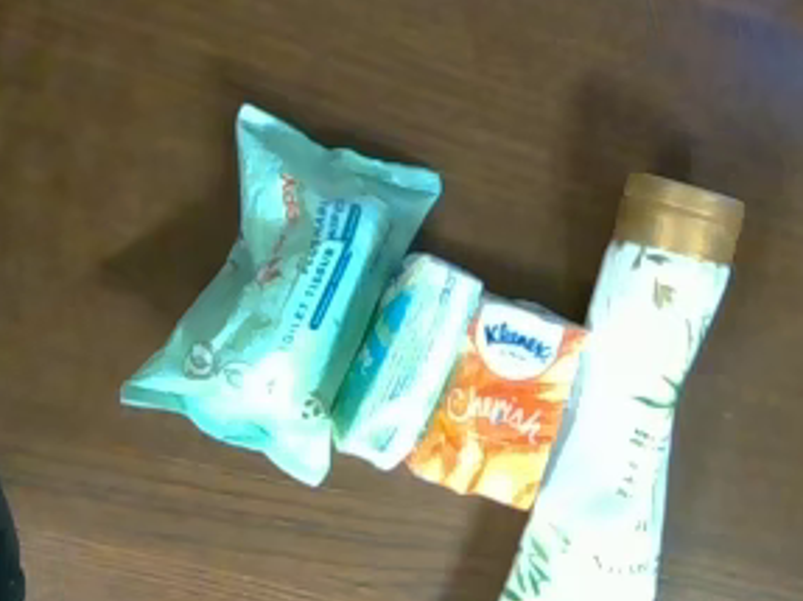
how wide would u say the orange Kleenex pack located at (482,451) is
46 mm
